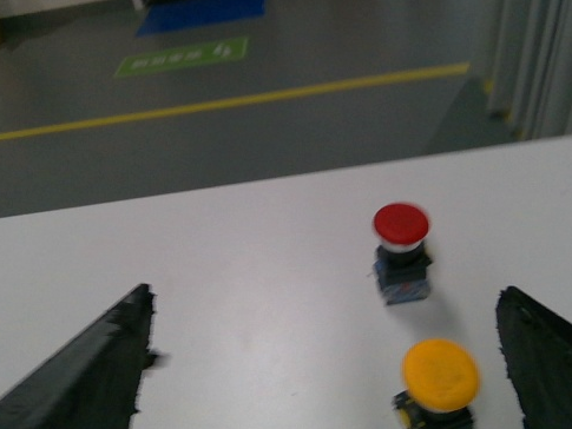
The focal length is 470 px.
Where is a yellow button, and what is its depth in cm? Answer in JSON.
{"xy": [440, 374], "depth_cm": 23.4}
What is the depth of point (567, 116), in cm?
125.6
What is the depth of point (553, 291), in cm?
33.9
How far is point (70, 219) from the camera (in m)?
0.50
